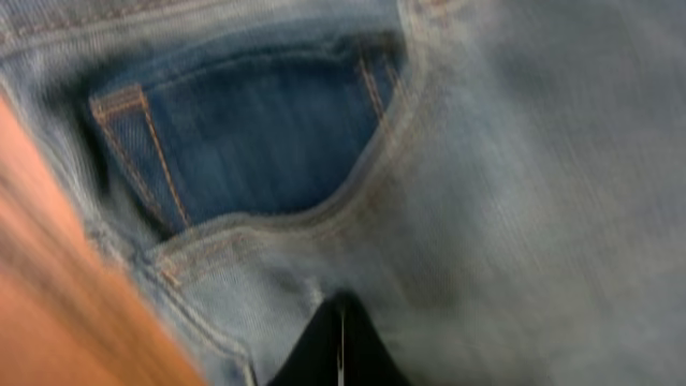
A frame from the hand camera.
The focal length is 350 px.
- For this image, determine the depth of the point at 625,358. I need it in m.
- 0.124 m
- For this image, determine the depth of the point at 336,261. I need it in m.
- 0.108 m
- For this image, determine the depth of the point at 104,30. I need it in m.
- 0.089 m
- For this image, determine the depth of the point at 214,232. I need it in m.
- 0.105 m
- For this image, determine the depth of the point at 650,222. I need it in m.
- 0.110 m
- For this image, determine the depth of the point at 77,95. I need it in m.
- 0.093 m
